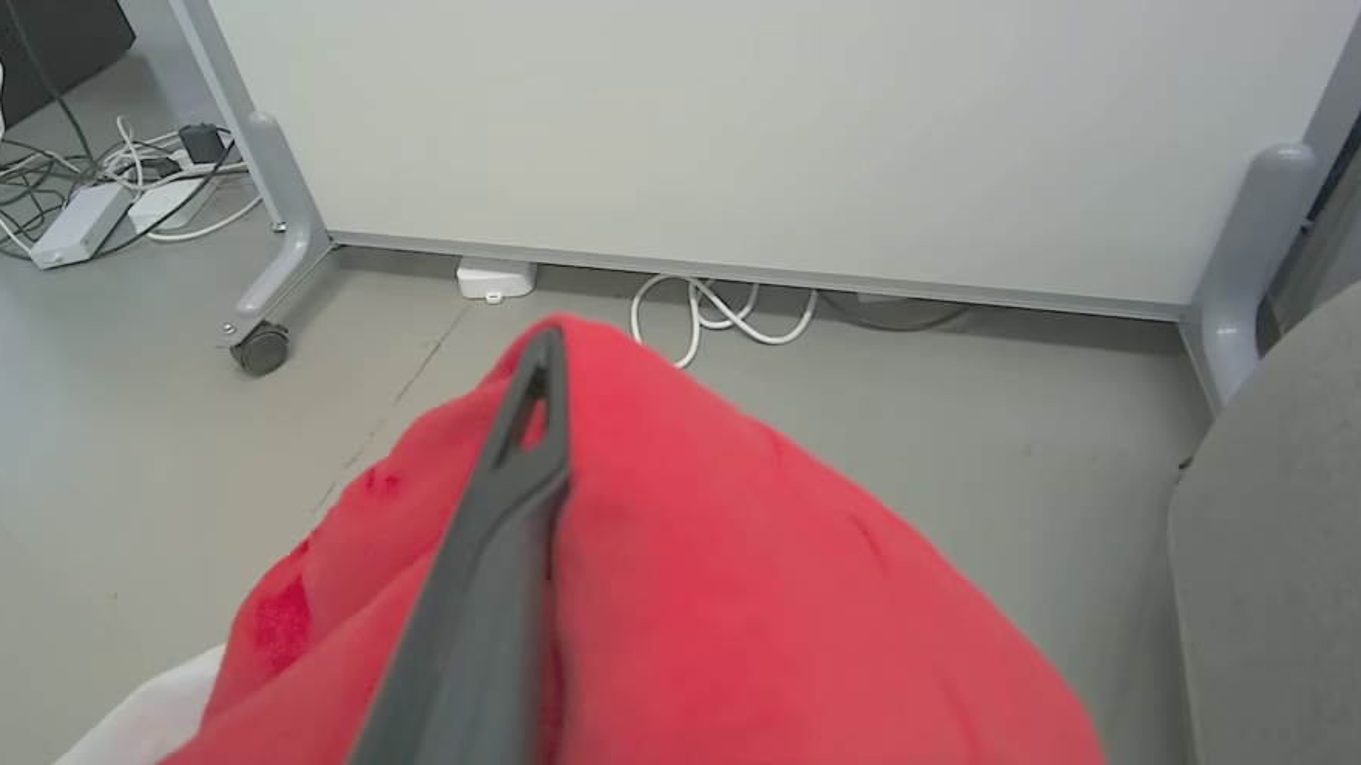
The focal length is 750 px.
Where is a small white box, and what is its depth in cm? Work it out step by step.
Position in the image: (494, 279)
Endpoints: (456, 278), (533, 284)
Apparent size = sqrt((533 - 456)^2 + (284 - 278)^2) = 77 px
Physical size: about 9.6 cm
Distance from the camera = focal length * physical size / apparent size = 750 * 9.6 / 77 = 93.5 cm
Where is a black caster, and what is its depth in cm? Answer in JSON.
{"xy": [260, 353], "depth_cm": 87.2}
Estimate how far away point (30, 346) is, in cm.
100.0
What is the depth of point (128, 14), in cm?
217.5
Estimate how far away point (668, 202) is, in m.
0.758
